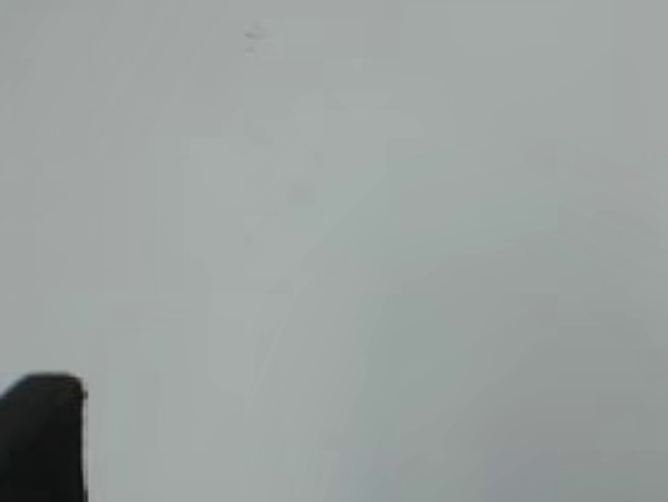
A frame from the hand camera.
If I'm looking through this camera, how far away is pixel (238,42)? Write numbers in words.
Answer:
forty-eight centimetres
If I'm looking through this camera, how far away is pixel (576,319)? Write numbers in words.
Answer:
forty centimetres
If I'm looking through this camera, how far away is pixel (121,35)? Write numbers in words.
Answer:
forty-nine centimetres
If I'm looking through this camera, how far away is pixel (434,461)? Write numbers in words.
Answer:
thirty-seven centimetres
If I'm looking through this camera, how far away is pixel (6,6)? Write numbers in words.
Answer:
fifty centimetres
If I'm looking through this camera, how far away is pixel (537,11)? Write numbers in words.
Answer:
forty-nine centimetres
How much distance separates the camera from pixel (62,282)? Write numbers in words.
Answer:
forty-two centimetres
